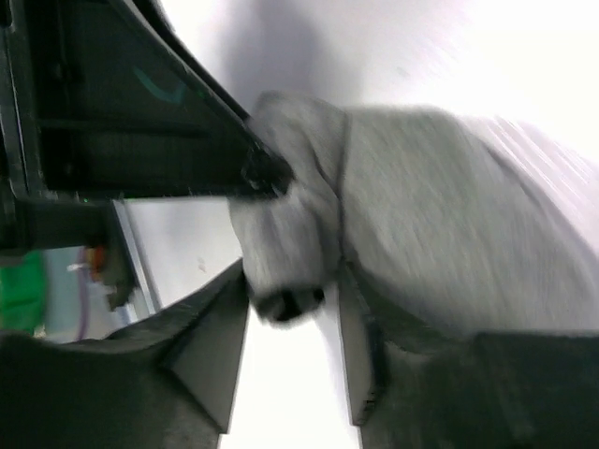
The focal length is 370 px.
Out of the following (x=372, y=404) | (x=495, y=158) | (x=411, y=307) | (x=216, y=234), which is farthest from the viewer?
(x=216, y=234)

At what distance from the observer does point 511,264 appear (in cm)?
11.3

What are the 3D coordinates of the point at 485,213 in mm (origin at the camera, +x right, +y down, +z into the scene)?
(57, -3, 117)

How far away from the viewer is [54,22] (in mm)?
109

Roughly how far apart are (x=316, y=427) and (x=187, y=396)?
0.129 meters

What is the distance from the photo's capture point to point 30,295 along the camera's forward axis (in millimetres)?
631

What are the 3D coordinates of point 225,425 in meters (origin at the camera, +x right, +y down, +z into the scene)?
(-0.024, 0.060, 0.108)

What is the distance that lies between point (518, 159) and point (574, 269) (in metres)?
0.035

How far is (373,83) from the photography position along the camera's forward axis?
0.472 ft

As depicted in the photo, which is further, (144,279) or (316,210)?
(144,279)

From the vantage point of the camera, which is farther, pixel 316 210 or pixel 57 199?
pixel 316 210

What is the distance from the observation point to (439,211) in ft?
0.422

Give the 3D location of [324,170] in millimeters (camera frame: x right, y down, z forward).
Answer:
(7, -20, 145)

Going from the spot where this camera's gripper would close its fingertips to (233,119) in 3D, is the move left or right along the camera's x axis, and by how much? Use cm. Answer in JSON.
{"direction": "left", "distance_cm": 2.0}

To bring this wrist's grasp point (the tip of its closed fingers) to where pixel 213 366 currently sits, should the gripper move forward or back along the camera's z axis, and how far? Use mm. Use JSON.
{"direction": "back", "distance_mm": 55}

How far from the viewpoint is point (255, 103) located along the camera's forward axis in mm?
199

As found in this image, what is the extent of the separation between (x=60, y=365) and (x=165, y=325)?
4.0cm

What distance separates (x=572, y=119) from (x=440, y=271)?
60mm

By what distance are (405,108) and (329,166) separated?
3.6 cm

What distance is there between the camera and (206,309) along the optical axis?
92 millimetres

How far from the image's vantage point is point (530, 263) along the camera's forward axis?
0.109m

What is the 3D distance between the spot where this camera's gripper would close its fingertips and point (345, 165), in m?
0.047

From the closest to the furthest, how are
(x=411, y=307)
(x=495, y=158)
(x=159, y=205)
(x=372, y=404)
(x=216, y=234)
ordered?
(x=372, y=404)
(x=495, y=158)
(x=411, y=307)
(x=216, y=234)
(x=159, y=205)

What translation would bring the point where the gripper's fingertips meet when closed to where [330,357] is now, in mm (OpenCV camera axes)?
(16, 45, 22)

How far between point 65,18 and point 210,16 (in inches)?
5.20

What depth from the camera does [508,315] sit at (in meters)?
0.114

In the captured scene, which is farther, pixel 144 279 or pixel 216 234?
pixel 144 279
